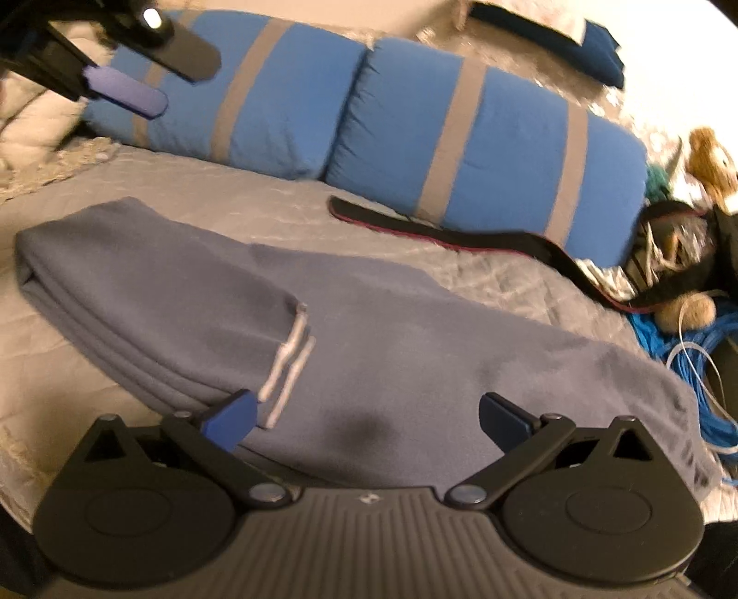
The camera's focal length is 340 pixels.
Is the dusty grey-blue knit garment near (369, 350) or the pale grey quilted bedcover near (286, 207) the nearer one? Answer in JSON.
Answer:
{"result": "dusty grey-blue knit garment"}
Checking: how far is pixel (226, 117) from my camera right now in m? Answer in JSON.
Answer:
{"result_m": 0.504}
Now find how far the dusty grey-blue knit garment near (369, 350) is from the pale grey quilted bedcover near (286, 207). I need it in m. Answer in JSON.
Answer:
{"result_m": 0.290}
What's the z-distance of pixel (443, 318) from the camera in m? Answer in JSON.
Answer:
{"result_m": 0.283}
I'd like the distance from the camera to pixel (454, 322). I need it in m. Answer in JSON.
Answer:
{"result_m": 0.280}
